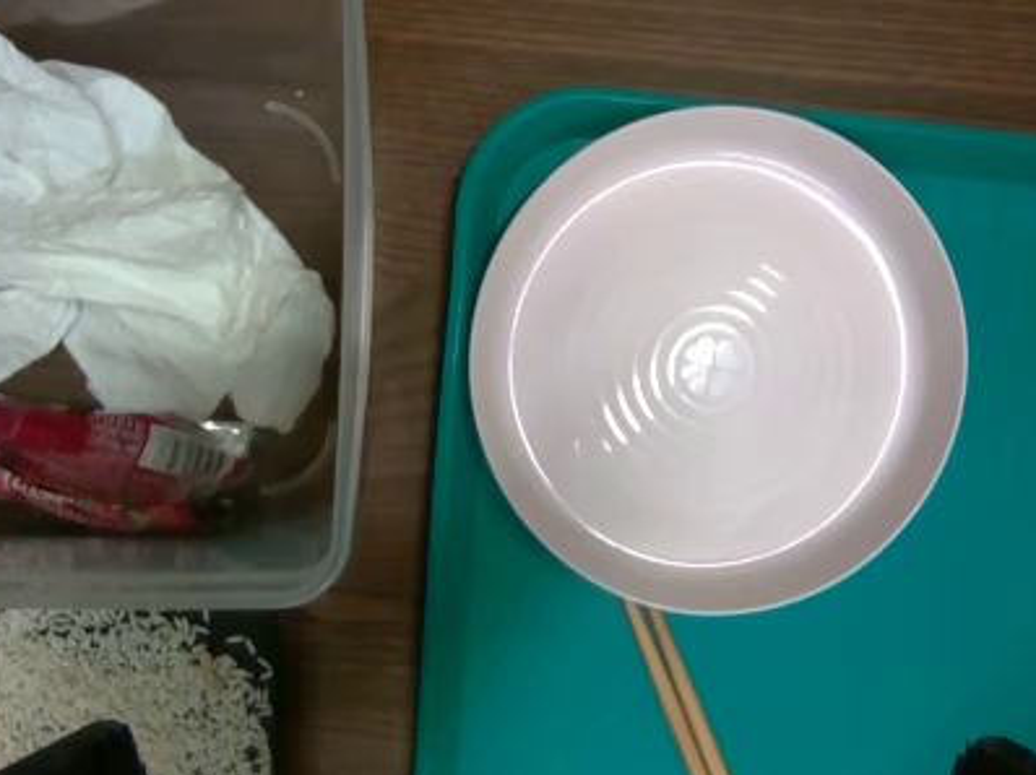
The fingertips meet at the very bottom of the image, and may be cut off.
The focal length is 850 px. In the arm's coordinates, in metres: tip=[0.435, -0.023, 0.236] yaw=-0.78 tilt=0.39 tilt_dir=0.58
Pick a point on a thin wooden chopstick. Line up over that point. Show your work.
Thin wooden chopstick: pixel (639, 625)
Where the gripper would land: (497, 510)
Offset right in the picture: about 0.057 m
Offset up in the picture: about -0.046 m
Picture right, in the arm's axes = (cos(yaw), sin(yaw)) = (cos(-0.78), sin(-0.78)) = (0.711, -0.703)
Picture up, in the arm's axes = (-sin(yaw), cos(yaw)) = (0.703, 0.711)
Move = offset right * picture right + offset up * picture up = 0.057 * (0.711, -0.703) + (-0.046) * (0.703, 0.711) = (0.008, -0.073) m
New position = tip + move = (0.435, -0.023) + (0.008, -0.073) = (0.443, -0.096) m
Length of the move = sqrt(0.008^2 + (-0.073)^2) = 0.073 m
Lined up already (within 0.02 m)? 0.073 >= 0.02, so no
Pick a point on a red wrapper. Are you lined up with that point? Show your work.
Red wrapper: pixel (113, 469)
Where the gripper would land: (497, 510)
Offset right in the picture: about -0.139 m
Offset up in the picture: about 0.016 m
Picture right, in the arm's axes = (cos(yaw), sin(yaw)) = (cos(-0.78), sin(-0.78)) = (0.711, -0.703)
Picture up, in the arm's axes = (-sin(yaw), cos(yaw)) = (0.703, 0.711)
Move = offset right * picture right + offset up * picture up = -0.139 * (0.711, -0.703) + 0.016 * (0.703, 0.711) = (-0.088, 0.109) m
New position = tip + move = (0.435, -0.023) + (-0.088, 0.109) = (0.347, 0.086) m
Length of the move = sqrt((-0.088)^2 + 0.109^2) = 0.140 m
Lined up (within 0.02 m)? 0.140 >= 0.02, so no
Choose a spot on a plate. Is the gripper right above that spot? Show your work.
Plate: pixel (719, 336)
Where the gripper would land: (497, 510)
Offset right in the picture: about 0.085 m
Offset up in the picture: about 0.069 m
Picture right, in the arm's axes = (cos(yaw), sin(yaw)) = (cos(-0.78), sin(-0.78)) = (0.711, -0.703)
Picture up, in the arm's axes = (-sin(yaw), cos(yaw)) = (0.703, 0.711)
Move = offset right * picture right + offset up * picture up = 0.085 * (0.711, -0.703) + 0.069 * (0.703, 0.711) = (0.109, -0.011) m
New position = tip + move = (0.435, -0.023) + (0.109, -0.011) = (0.544, -0.034) m
Length of the move = sqrt(0.109^2 + (-0.011)^2) = 0.110 m
Lined up (within 0.02 m)? 0.110 >= 0.02, so no
